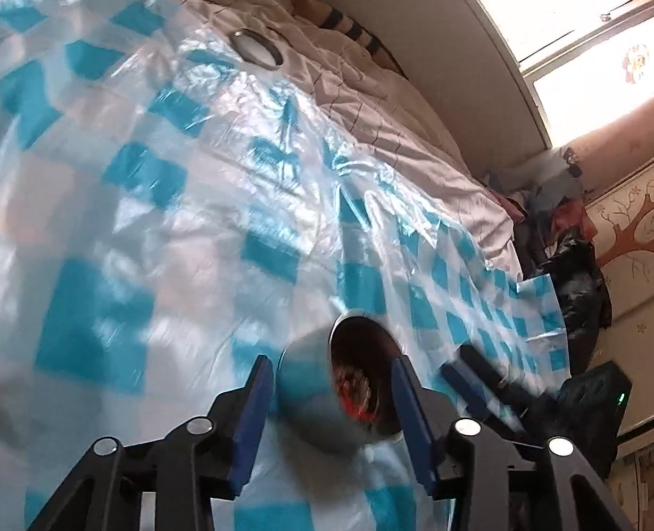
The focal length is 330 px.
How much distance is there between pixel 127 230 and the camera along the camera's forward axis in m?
0.155

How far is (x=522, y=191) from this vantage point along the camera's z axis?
46.85 inches

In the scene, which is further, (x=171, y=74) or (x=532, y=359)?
(x=532, y=359)

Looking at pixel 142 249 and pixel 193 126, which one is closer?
pixel 142 249

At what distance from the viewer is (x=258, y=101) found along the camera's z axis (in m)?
0.352

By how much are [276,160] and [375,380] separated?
23.3 centimetres

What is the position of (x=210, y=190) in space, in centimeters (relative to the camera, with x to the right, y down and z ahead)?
(-8.7, -5.7, 23.2)

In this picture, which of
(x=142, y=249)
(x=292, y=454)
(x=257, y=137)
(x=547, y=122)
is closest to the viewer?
(x=142, y=249)

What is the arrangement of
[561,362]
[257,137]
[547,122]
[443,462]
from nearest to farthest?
[443,462], [257,137], [561,362], [547,122]

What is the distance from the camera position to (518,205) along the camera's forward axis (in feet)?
3.801

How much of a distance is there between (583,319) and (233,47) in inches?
43.65

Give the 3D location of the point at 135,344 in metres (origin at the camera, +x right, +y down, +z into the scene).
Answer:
(-0.092, 0.037, 0.135)

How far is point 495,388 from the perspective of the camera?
7.28 inches

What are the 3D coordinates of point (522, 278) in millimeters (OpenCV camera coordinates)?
(592, 32, 871)

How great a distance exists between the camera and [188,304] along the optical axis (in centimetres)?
17.3

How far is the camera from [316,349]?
8.00 inches

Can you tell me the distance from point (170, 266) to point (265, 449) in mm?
121

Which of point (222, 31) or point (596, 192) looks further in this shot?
point (596, 192)

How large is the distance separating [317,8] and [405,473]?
0.900m

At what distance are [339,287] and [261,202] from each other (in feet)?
0.344

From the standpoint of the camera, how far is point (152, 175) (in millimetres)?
190

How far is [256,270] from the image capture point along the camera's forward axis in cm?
23.3

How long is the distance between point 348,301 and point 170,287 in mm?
174
